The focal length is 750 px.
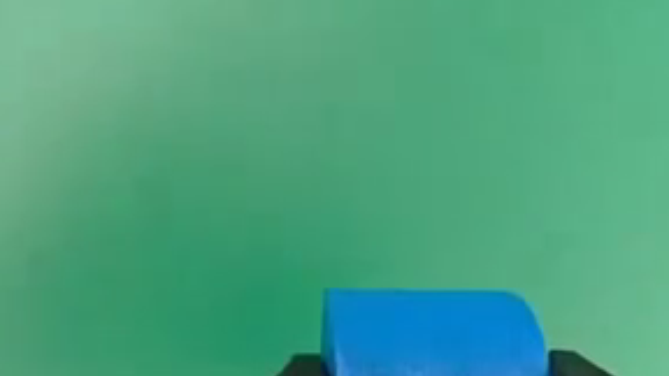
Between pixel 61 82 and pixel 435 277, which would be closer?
pixel 61 82

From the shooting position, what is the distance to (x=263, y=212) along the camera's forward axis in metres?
0.141

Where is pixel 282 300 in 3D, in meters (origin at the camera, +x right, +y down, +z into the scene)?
(-0.010, 0.022, 0.144)

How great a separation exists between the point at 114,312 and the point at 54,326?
0.010 metres

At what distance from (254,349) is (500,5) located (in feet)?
0.276

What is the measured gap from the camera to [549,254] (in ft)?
0.527

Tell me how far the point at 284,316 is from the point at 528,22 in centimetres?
7.8

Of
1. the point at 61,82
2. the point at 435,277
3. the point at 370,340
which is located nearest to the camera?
the point at 370,340

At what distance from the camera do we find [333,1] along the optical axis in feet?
0.471

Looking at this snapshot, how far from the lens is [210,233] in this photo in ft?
0.454

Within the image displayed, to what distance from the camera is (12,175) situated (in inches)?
5.07

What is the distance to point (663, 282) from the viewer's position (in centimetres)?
16.9

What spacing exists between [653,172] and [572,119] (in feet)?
0.081

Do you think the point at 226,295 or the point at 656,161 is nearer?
the point at 226,295

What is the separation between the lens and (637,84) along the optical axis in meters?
0.166

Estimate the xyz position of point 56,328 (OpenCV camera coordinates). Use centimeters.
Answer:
(-4.9, 2.5, 13.2)

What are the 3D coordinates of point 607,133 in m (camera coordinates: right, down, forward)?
(0.060, -0.012, 0.164)

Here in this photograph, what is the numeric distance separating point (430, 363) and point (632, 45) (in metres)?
0.104

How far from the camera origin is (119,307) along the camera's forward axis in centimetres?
13.5

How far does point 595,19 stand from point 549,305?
0.062 m

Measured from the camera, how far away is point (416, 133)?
0.149m

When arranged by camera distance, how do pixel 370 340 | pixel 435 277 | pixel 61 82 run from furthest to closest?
pixel 435 277
pixel 61 82
pixel 370 340

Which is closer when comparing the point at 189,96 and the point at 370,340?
the point at 370,340
